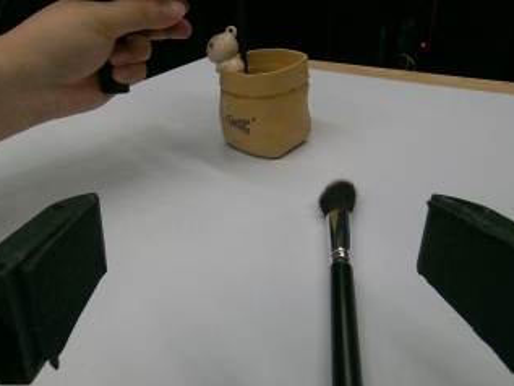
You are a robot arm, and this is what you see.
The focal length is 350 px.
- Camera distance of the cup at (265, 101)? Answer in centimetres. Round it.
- 28 centimetres.
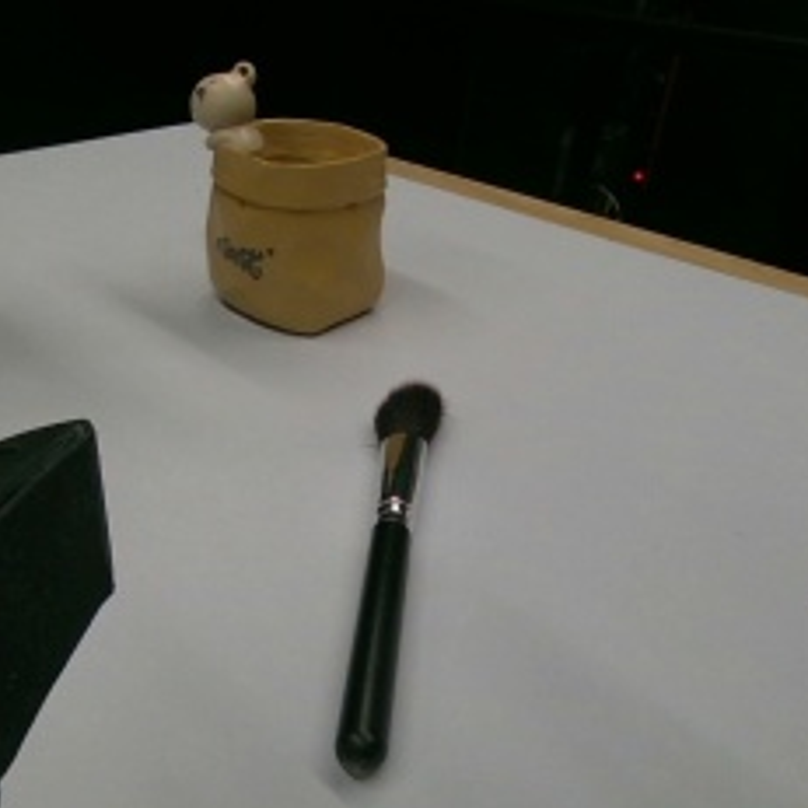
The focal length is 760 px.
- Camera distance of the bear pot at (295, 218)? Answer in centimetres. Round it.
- 31 centimetres.
